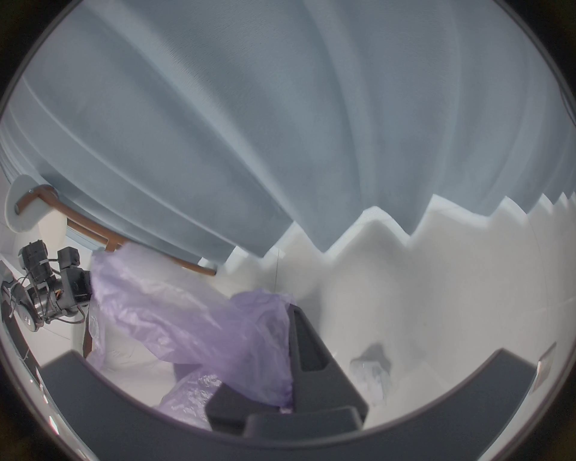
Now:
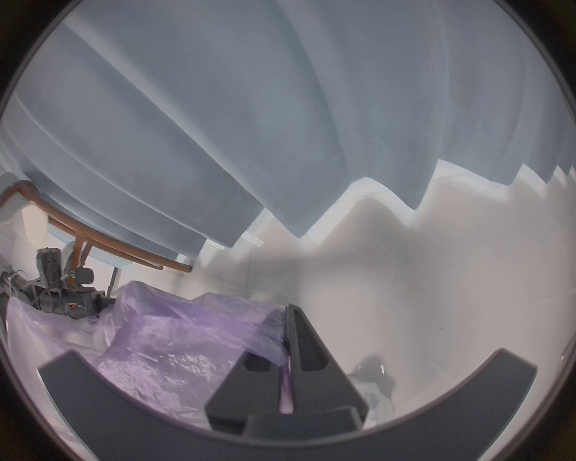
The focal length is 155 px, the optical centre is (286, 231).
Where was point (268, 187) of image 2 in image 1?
[311, 222]
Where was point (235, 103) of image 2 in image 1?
[302, 169]
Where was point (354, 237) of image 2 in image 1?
[364, 254]
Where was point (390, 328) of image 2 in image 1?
[389, 322]
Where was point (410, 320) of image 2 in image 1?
[404, 316]
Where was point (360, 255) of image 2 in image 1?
[368, 268]
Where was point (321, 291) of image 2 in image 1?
[338, 294]
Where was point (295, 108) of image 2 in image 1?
[336, 168]
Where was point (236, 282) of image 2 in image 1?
[264, 286]
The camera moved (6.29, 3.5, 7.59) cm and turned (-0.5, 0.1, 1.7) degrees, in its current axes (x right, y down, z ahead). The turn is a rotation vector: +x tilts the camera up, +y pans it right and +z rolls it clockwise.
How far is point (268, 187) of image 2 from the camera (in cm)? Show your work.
In image 1: (311, 222)
Lens distortion: small
Without the rotation = (311, 222) rotated by (0.5, -0.1, -1.7) degrees = (310, 220)
Disparity in x = 310 - 268 = 42 px
Pixels from centre = 310 - 286 = 24 px
Depth = (focal length * move right - pixels from centre * move ahead) / disparity = (155 * 6.29 - 24 * 7.59) / 42 = (974.95 - 182.16) / 42 = 792.79 / 42 = 18.9 cm
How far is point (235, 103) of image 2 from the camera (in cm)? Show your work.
In image 1: (302, 169)
Lens distortion: too large to triangulate
Estimated depth: about 11.1 cm
